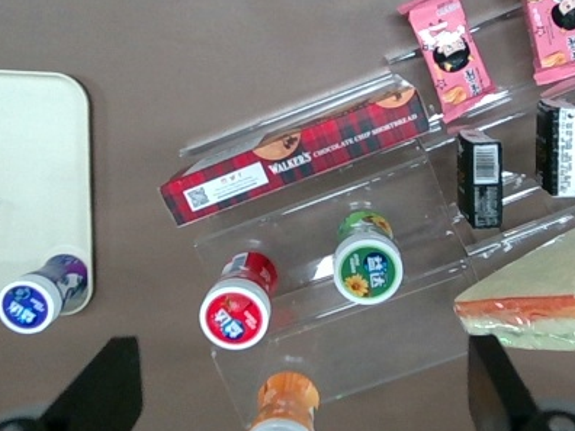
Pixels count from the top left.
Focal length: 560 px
Which of right or left would make the claim 'the sandwich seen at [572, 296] isn't on the gripper's ___' the truth, judging by the camera view? left
If the camera panned left, would the sandwich's distance from the centre of the view grow? yes
